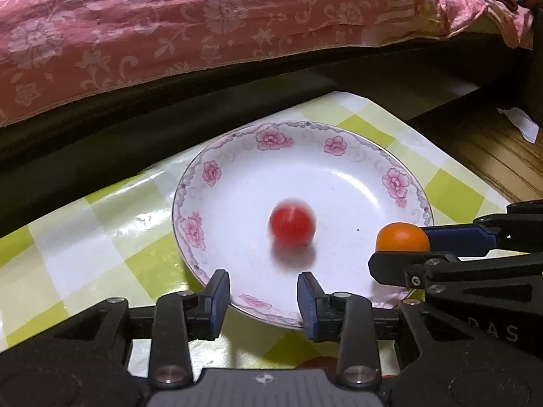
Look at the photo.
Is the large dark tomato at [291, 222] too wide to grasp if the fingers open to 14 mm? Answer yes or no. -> yes
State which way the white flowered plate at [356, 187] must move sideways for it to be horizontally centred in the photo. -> left
